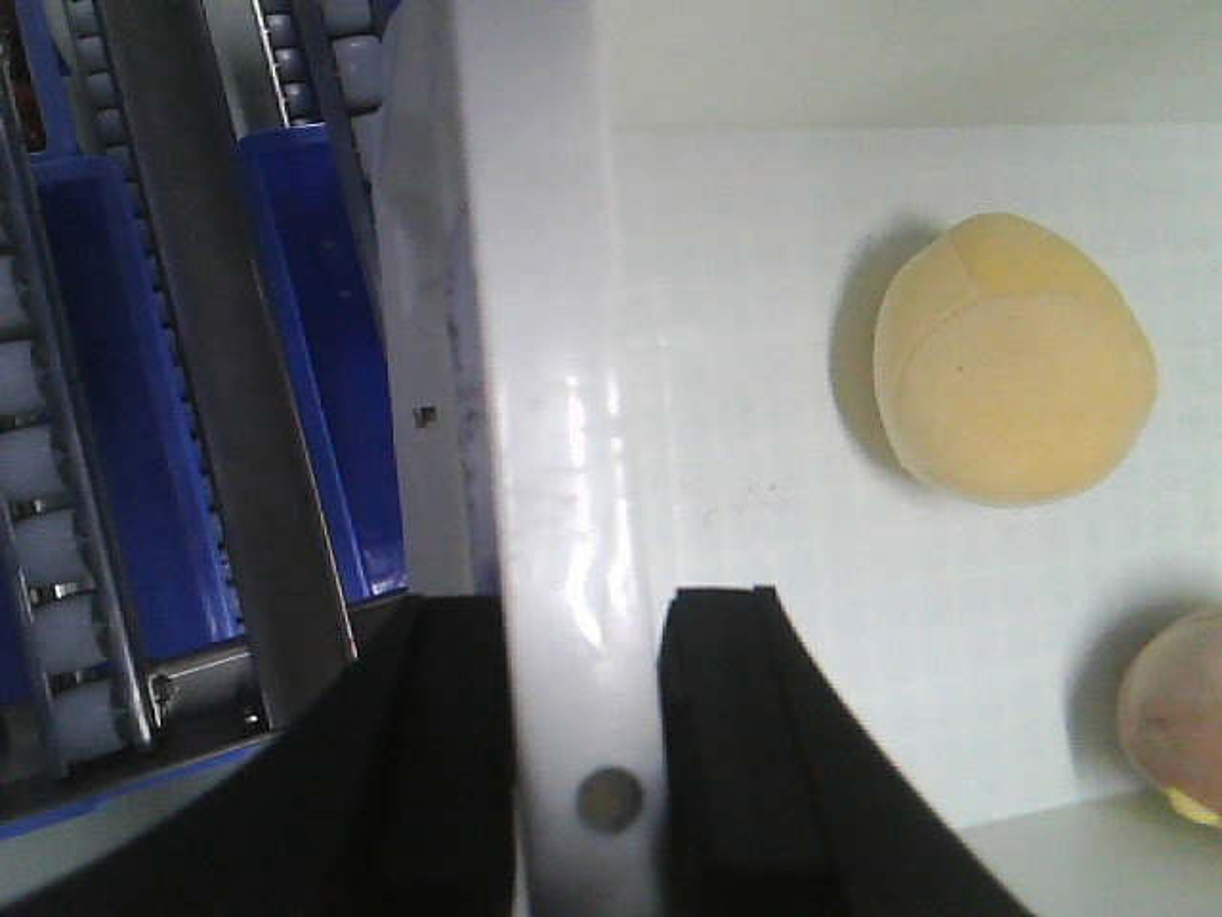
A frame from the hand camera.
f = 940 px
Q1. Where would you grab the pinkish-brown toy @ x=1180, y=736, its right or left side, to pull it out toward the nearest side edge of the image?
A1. Right

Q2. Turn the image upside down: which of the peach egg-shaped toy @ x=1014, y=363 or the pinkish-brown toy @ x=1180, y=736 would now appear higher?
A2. The pinkish-brown toy

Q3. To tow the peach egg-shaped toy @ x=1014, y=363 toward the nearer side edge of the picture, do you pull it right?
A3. Yes

